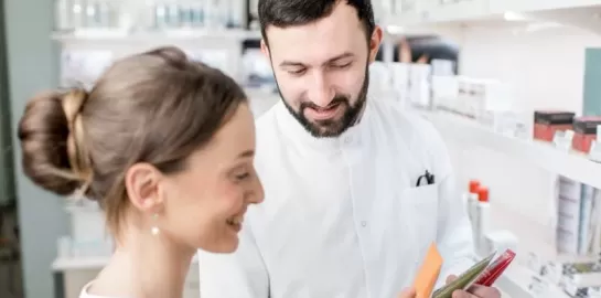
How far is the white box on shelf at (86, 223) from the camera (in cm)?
292.8
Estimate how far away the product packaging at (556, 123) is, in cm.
135.7
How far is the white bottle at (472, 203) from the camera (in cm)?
181.2
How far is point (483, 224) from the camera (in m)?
1.749
